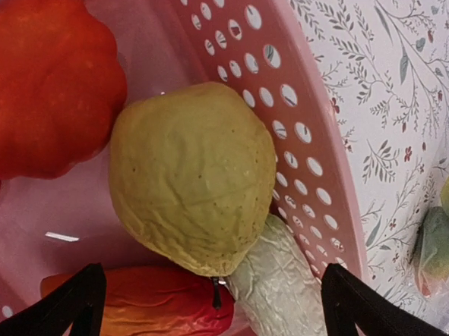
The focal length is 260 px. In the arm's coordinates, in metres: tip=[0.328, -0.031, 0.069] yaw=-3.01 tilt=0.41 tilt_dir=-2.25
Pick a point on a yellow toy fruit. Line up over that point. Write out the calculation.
Yellow toy fruit: at (191, 177)
Spot straight below the gripper: (208, 271)
Error right in the picture ≈ -0.008 m
Error up in the picture ≈ 0.045 m
Picture right, in the arm's axes = (cos(yaw), sin(yaw)) = (cos(-3.01), sin(-3.01)) = (-0.991, -0.131)
Picture up, in the arm's axes = (-sin(yaw), cos(yaw)) = (0.131, -0.991)
Move = error right × picture right + error up × picture up = -0.008 × (-0.991, -0.131) + 0.045 × (0.131, -0.991) = (0.014, -0.044) m
New position = tip + move = (0.328, -0.031) + (0.014, -0.044) = (0.342, -0.075) m
Length of the move = √(0.014² + (-0.044)²) = 0.046 m
Lined up already (within 0.02 m)? 0.046 ≥ 0.02, so no
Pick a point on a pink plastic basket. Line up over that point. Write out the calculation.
Pink plastic basket: at (291, 85)
Spot straight below the gripper: (208, 271)
Error right in the picture ≈ 0.026 m
Error up in the picture ≈ 0.074 m
Picture right, in the arm's axes = (cos(yaw), sin(yaw)) = (cos(-3.01), sin(-3.01)) = (-0.991, -0.131)
Picture up, in the arm's axes = (-sin(yaw), cos(yaw)) = (0.131, -0.991)
Move = error right × picture right + error up × picture up = 0.026 × (-0.991, -0.131) + 0.074 × (0.131, -0.991) = (-0.016, -0.077) m
New position = tip + move = (0.328, -0.031) + (-0.016, -0.077) = (0.312, -0.108) m
Length of the move = √((-0.016)² + (-0.077)²) = 0.079 m
Lined up already (within 0.02 m)? 0.079 ≥ 0.02, so no
